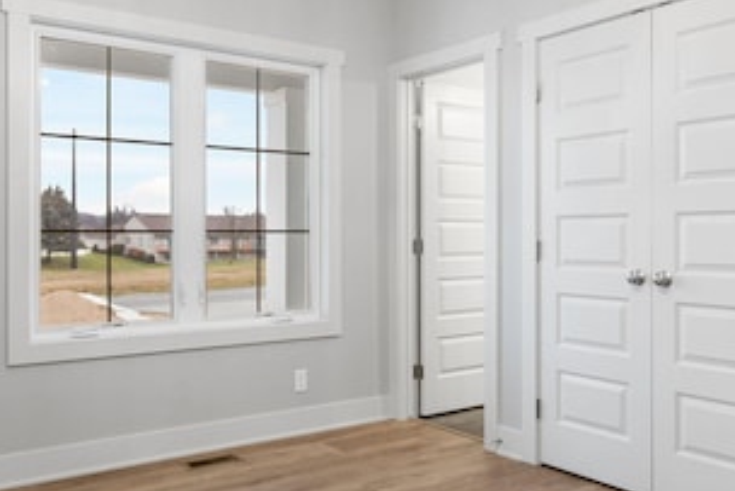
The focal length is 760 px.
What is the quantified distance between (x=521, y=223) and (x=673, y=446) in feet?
4.22

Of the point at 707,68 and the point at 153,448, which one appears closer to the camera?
the point at 707,68

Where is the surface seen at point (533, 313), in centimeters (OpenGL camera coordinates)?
(84, -34, -386)

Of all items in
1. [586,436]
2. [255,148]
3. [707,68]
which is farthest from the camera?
[255,148]

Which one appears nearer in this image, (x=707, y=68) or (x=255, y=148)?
(x=707, y=68)

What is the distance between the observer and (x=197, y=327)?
13.4ft

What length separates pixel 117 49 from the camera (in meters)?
3.91

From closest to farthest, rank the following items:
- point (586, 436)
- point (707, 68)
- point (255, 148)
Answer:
point (707, 68)
point (586, 436)
point (255, 148)

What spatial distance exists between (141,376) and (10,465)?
27.8 inches

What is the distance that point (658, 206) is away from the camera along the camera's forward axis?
3.25 metres

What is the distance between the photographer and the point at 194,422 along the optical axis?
405cm

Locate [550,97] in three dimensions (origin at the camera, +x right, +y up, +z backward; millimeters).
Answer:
(901, 729, -3745)

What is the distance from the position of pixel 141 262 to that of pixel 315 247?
41.8 inches

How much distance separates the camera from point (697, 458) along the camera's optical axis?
3.15m

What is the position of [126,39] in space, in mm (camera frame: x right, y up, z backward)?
(-1237, 1057, -3896)

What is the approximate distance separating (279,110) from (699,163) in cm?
242

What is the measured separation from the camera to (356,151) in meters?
4.67

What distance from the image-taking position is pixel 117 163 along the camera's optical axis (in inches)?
155

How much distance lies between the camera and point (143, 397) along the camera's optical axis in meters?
3.88

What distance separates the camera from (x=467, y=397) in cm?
503

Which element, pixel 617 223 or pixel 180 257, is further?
pixel 180 257

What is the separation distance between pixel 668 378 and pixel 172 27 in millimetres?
2958

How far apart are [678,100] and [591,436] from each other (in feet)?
5.21
